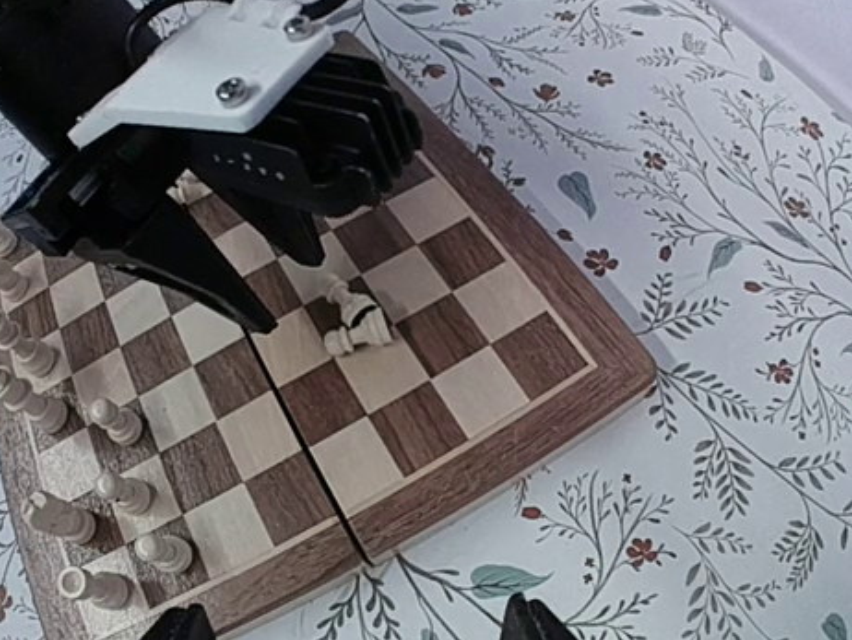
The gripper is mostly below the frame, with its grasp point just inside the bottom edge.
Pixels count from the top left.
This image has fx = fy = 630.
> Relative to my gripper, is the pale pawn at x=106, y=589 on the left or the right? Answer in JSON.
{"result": "left"}
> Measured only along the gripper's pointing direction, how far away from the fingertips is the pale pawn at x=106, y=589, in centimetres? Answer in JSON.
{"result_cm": 9.3}
